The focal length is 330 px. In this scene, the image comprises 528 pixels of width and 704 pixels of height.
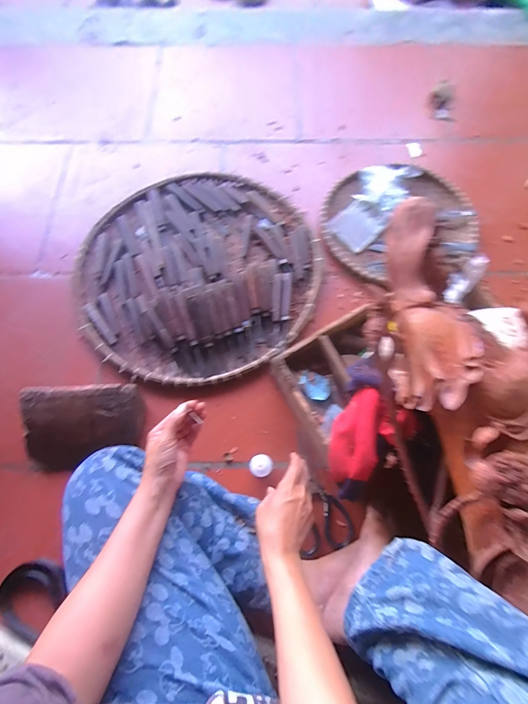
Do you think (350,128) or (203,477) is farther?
(350,128)

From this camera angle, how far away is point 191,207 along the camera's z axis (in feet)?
2.517

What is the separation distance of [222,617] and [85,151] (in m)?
1.016

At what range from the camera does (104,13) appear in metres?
0.952

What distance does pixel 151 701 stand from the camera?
0.347m

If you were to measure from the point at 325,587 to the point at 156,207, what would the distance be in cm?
81.3

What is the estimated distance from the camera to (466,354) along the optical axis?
1.174ft

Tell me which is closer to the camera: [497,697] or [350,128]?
[497,697]

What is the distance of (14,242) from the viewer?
0.778m

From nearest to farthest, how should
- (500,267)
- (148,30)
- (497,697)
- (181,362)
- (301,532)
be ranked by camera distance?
(497,697), (301,532), (181,362), (500,267), (148,30)

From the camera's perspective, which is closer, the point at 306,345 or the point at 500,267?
the point at 306,345

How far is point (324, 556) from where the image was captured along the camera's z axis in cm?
53.7

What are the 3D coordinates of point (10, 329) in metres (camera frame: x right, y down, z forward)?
(-0.527, -0.047, 0.685)

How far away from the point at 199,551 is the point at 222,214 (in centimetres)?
67.4

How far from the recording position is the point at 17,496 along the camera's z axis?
575 millimetres

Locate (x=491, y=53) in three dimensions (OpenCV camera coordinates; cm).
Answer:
(63.4, -83.0, 91.6)

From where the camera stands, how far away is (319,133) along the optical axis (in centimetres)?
86.0

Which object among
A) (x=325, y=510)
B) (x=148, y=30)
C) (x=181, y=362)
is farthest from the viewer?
(x=148, y=30)

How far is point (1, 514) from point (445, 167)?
1.195 meters

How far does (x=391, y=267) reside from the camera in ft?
1.402

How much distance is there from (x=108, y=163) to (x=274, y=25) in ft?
2.290

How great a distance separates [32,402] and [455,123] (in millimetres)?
1157

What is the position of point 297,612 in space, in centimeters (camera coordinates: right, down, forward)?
(3.5, 27.2, 34.4)
